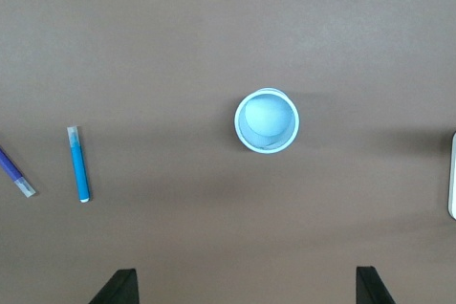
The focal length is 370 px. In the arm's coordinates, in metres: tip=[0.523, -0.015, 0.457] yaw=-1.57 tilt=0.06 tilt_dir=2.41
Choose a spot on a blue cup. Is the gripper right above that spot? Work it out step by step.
Blue cup: pixel (266, 120)
Going straight down, the gripper lands at: (274, 130)
Offset right in the picture ≈ -0.014 m
Offset up in the picture ≈ 0.016 m
Picture right, in the arm's axes = (cos(yaw), sin(yaw)) = (cos(-1.57), sin(-1.57)) = (0.001, -1.000)
Picture up, in the arm's axes = (-sin(yaw), cos(yaw)) = (1.000, 0.001)
Move = offset right × picture right + offset up × picture up = -0.014 × (0.001, -1.000) + 0.016 × (1.000, 0.001) = (0.016, 0.014) m
Target = tip + move = (0.523, -0.015) + (0.016, 0.014) = (0.539, -0.001) m
Distance to move = √(0.016² + 0.014²) = 0.021 m
Lined up (within 0.02 m)? 0.021 ≥ 0.02, so no
